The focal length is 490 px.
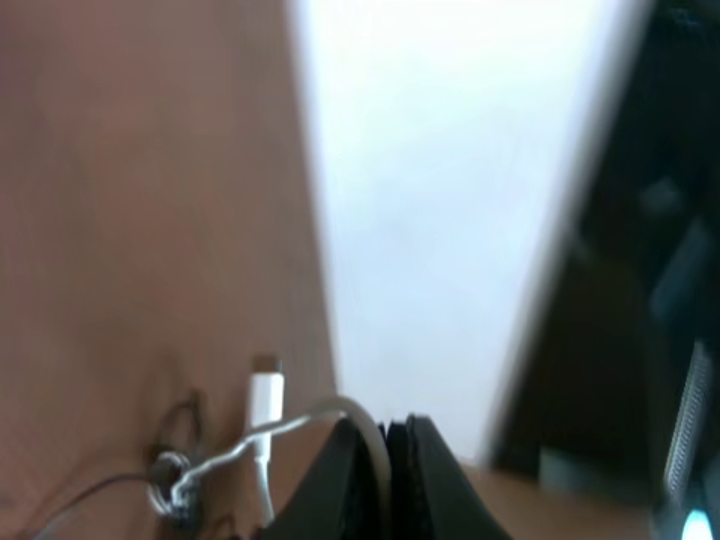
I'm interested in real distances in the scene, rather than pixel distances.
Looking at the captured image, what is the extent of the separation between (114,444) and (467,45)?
56.3cm

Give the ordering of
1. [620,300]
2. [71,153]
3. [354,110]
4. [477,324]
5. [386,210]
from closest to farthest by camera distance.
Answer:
[71,153]
[354,110]
[386,210]
[477,324]
[620,300]

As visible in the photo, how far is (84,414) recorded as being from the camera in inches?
16.40

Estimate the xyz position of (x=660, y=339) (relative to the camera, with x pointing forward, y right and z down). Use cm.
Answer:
(211.3, 135.5, 31.5)

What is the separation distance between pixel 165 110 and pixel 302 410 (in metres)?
0.615

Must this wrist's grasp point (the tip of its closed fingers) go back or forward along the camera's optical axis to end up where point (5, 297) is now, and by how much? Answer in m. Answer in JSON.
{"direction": "forward", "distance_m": 0.232}

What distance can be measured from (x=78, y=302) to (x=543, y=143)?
0.539 meters

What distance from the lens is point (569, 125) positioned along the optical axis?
585mm

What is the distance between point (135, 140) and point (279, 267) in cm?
30.7

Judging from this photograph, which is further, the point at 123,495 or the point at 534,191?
the point at 534,191

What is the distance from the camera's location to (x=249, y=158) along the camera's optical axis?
0.543 m

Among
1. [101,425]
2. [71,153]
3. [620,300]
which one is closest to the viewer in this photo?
[71,153]

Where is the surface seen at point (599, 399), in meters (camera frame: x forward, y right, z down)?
(2.341, 1.185, 0.643)

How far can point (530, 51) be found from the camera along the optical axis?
0.546 m

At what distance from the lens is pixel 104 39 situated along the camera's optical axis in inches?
13.60

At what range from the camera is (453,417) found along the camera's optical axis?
110.5cm

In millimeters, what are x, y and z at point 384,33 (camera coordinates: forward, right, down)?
(592, 31, -288)

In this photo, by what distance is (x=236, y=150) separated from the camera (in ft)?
1.694

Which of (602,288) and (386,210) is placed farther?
(602,288)

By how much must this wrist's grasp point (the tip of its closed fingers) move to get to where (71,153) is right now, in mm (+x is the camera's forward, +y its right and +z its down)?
(250, -203, -114)

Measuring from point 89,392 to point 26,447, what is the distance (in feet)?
0.188

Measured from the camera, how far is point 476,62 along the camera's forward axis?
0.575 meters

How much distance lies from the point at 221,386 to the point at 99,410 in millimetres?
189

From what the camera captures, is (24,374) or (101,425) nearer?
(24,374)

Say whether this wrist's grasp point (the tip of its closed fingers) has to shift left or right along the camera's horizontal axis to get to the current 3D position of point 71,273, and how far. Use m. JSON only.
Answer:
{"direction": "left", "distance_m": 0.217}

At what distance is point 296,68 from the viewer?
1.928 feet

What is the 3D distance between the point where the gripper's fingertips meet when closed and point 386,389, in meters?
1.050
